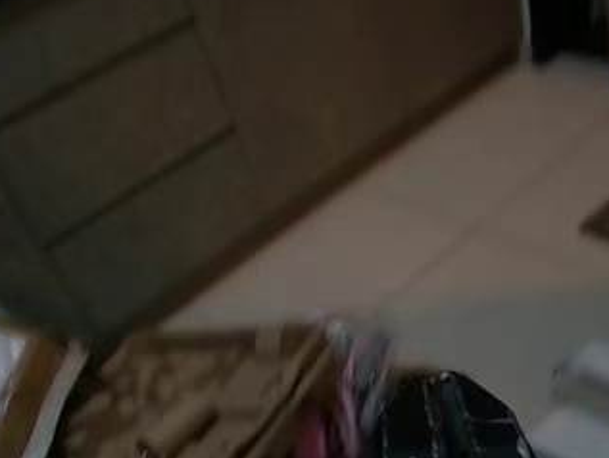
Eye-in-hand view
Query: Which one is less deep in the scene, pixel [41, 364] or pixel [467, 393]?
Result: Pixel [467, 393].
Query: depth from camera for pixel [166, 405]
Roughly is fine.
Result: 0.94 m.
Query: What's the depth of pixel [48, 385] in this frame? Roughly is fine.
Result: 0.92 m.
Query: How far is pixel [202, 376] from me, looking through this camera? Roughly is fine.
Result: 0.98 m.
